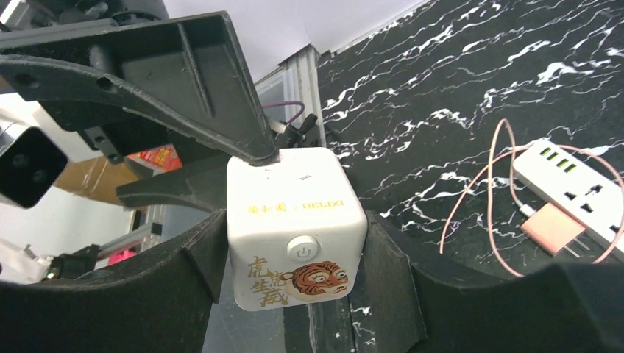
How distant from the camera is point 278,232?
12.1 cm

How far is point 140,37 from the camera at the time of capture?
148 mm

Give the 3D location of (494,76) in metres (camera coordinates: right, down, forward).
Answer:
(0.271, -0.154, 0.469)

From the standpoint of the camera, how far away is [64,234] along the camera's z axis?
194.3cm

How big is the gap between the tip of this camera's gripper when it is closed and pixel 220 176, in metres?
0.11

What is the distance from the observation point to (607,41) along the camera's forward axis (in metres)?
0.40

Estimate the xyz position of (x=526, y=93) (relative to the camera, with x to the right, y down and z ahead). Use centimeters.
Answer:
(29.5, -12.0, 43.6)

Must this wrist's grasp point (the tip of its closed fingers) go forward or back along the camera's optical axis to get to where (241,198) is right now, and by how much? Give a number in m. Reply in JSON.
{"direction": "back", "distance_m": 0.020}

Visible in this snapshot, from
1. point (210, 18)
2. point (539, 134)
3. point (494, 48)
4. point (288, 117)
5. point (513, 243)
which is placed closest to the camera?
point (210, 18)

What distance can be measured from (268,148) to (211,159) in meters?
0.12

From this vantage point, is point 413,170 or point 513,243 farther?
point 413,170

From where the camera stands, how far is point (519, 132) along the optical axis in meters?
0.42

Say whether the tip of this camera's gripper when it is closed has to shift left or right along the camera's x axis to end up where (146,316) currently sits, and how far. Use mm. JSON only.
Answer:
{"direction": "left", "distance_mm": 30}

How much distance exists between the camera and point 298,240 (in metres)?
0.12

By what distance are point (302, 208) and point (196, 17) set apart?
0.11 metres

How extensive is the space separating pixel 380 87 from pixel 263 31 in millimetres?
299

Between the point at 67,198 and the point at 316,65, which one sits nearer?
the point at 316,65

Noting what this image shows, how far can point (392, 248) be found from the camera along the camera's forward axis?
0.10 meters

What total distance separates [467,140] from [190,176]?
0.39 m

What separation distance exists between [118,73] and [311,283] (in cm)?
13.1

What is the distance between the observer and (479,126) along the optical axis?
1.496 feet

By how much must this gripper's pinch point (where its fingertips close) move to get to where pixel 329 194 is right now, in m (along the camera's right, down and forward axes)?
(0.015, -0.011, -0.014)

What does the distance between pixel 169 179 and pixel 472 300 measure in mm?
232

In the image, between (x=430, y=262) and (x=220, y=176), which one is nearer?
(x=430, y=262)

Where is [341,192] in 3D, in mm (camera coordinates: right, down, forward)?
(12, 5, 136)

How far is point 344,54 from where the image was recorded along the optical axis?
67.5cm

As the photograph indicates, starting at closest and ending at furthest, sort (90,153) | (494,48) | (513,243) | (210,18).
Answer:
1. (210,18)
2. (90,153)
3. (513,243)
4. (494,48)
